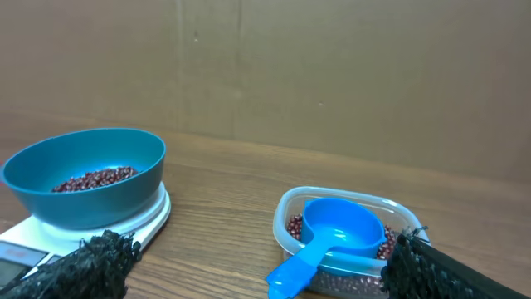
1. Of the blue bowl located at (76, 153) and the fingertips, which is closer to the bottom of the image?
The fingertips are nearer the bottom of the image than the blue bowl located at (76, 153).
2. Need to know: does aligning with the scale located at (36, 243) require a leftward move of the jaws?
Yep.
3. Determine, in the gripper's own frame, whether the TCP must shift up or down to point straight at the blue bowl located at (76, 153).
Move down.
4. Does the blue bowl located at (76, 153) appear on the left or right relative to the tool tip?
The answer is left.
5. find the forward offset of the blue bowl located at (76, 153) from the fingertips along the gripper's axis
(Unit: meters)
0.265 m or so.
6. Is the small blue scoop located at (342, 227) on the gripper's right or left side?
From what I can see, right.
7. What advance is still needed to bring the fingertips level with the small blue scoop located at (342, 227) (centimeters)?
18.9 cm in the pointing direction.
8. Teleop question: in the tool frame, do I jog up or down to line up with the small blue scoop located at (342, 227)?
It's down.
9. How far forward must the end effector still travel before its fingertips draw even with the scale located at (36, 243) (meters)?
The scale located at (36, 243) is 0.151 m ahead.
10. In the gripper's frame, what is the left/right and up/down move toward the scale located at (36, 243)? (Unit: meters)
Move 0.253 m left and 0.148 m down.
